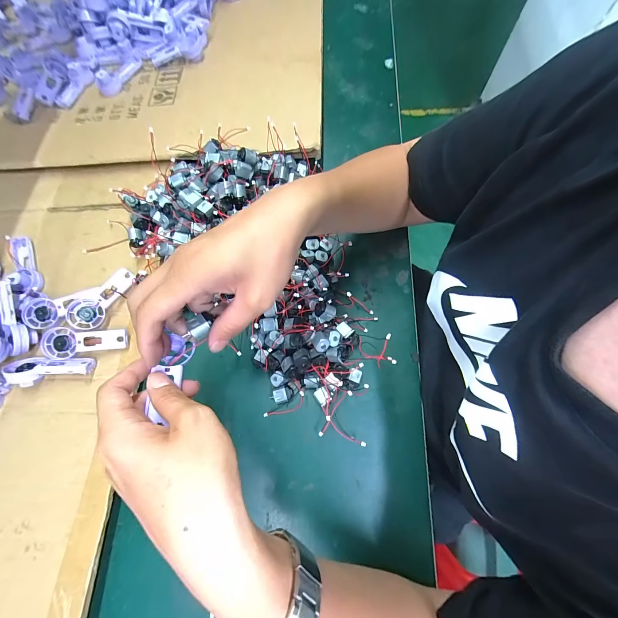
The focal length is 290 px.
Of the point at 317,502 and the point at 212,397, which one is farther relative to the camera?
the point at 212,397

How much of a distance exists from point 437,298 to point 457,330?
0.050 m

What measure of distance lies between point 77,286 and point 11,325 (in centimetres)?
8.4

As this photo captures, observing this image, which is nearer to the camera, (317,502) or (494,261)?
(494,261)

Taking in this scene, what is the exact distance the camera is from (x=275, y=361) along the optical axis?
1.155 ft

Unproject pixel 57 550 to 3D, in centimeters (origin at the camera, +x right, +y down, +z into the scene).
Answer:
(-25.7, 24.7, 29.5)

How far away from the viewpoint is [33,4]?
617 mm

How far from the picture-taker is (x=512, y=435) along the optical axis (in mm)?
209

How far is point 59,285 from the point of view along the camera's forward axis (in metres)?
0.410

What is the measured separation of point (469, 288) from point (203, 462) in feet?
0.824

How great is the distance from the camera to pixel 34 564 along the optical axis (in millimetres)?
292

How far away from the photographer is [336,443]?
34.6cm

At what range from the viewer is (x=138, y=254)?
15.95 inches

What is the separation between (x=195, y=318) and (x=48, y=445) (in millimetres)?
272

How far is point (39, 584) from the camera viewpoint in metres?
0.285

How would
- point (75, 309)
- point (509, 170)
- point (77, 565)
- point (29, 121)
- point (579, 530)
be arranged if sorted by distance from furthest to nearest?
point (29, 121) > point (75, 309) > point (77, 565) > point (509, 170) > point (579, 530)

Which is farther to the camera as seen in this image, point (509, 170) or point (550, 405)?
point (509, 170)

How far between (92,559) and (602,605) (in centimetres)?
40.7

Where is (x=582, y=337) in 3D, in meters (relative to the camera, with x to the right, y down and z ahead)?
(0.165, 0.017, 0.174)

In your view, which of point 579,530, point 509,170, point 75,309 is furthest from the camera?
point 75,309

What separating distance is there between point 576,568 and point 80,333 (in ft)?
1.610

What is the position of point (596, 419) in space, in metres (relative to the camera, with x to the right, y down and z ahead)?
(0.158, 0.061, 0.159)

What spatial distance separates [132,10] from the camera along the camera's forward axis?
1.684 ft
